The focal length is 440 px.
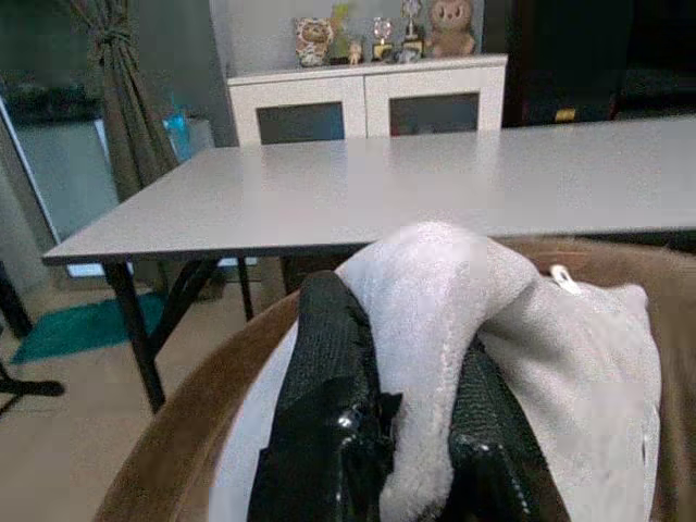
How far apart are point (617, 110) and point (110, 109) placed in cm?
140.3

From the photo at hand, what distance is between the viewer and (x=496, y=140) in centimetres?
95.6

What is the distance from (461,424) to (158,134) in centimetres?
150.3

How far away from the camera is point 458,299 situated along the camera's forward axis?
0.066m

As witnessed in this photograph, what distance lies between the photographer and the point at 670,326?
40.9cm

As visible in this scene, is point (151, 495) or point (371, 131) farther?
point (371, 131)

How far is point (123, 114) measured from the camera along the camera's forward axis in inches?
53.25

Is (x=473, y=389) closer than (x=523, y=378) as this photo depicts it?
Yes

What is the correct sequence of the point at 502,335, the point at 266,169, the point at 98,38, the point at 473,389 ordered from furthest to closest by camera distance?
the point at 98,38 > the point at 266,169 > the point at 502,335 > the point at 473,389

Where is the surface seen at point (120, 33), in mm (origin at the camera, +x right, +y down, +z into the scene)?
(-662, -645, 1271)

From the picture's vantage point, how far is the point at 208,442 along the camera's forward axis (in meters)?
0.384

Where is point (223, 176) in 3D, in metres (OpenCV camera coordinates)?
(-0.261, -0.165, 0.919)

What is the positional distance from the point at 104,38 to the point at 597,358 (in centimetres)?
152.9

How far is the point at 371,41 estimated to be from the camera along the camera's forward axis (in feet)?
4.145

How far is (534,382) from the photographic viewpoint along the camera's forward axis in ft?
0.308

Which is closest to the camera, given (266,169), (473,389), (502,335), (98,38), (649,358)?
(473,389)

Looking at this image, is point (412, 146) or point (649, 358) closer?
point (649, 358)

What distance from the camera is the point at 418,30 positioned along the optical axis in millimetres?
1225

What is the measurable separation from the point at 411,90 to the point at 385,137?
0.125 metres

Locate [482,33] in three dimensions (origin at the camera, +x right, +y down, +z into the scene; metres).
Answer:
(0.375, -0.621, 1.224)

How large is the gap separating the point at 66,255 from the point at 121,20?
3.165 feet

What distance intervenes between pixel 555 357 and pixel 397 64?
3.474ft

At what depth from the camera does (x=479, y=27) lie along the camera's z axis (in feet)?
4.016
